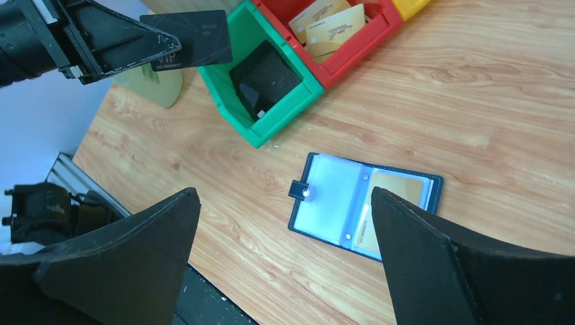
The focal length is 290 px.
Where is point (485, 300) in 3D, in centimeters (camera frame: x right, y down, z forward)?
(4.4, 3.1, 6.3)

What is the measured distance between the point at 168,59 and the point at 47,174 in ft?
2.085

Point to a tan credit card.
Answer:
(400,189)

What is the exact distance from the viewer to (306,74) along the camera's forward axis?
36.0cm

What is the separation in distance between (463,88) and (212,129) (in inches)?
14.20

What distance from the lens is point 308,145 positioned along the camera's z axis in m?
0.390

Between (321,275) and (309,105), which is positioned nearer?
(321,275)

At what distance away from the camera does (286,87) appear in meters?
0.417

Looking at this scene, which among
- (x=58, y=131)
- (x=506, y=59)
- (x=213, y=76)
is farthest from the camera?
(x=58, y=131)

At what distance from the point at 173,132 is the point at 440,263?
0.523 meters

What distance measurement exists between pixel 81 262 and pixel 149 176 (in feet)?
1.668

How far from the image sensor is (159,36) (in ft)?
0.931

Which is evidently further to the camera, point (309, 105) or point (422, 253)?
point (309, 105)

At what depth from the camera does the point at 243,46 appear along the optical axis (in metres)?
0.464

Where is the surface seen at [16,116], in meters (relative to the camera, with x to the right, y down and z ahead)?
(-0.579, -0.097, 0.622)

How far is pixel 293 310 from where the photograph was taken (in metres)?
0.338

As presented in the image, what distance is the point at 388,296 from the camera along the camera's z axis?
29.6 cm

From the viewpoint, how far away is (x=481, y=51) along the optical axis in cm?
32.0
